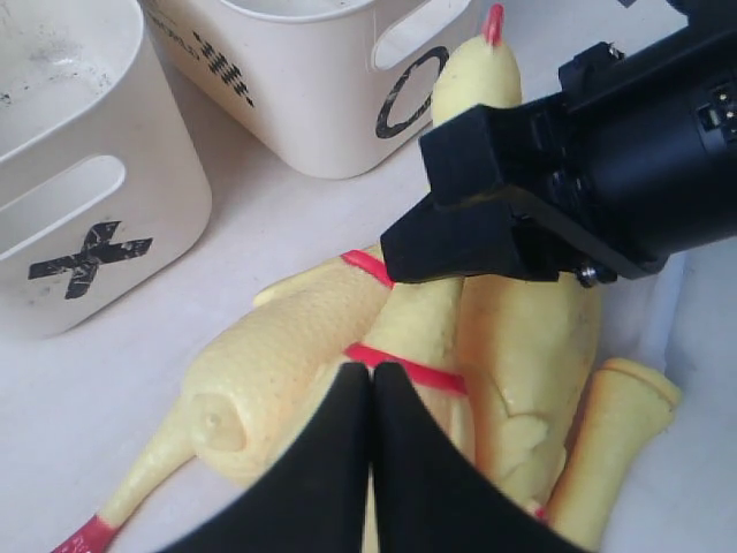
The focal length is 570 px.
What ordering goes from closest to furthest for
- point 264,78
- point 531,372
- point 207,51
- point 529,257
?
point 529,257 < point 531,372 < point 264,78 < point 207,51

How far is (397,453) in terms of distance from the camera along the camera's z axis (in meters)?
0.082

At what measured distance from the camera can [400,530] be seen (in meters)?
0.065

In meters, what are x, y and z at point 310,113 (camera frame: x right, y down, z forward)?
(-0.031, -0.077, 0.315)

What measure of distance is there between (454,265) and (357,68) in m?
0.143

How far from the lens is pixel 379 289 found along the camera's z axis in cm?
28.9

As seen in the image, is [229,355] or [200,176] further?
[200,176]

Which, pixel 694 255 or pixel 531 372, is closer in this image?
pixel 531 372

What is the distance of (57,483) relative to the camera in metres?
0.301

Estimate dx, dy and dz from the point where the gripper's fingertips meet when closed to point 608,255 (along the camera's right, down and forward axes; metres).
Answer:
(0.072, -0.031, 0.054)

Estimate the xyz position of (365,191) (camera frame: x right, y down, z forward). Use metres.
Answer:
(-0.001, -0.041, 0.381)

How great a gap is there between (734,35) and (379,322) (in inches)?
5.53

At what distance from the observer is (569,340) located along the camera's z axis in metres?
0.256

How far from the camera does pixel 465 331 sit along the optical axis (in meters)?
0.254

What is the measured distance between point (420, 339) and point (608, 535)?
0.527 ft

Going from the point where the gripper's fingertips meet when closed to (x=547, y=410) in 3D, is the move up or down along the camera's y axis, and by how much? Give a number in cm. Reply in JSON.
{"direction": "down", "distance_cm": 3.6}

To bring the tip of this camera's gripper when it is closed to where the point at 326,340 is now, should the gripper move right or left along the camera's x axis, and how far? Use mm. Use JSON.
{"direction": "left", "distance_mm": 21}

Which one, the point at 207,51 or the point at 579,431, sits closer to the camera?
the point at 579,431

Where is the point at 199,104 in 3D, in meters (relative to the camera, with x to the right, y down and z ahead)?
(-0.125, -0.110, 0.426)

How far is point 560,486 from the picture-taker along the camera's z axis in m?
0.268

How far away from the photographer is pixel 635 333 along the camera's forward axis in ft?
1.067

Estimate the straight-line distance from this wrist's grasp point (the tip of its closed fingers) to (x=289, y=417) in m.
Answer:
0.130

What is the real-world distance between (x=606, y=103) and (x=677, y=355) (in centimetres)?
21.3

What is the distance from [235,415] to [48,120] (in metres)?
0.304

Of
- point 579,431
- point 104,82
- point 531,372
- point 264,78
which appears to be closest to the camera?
point 531,372

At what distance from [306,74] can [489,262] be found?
0.153 meters

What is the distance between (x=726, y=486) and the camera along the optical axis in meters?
0.285
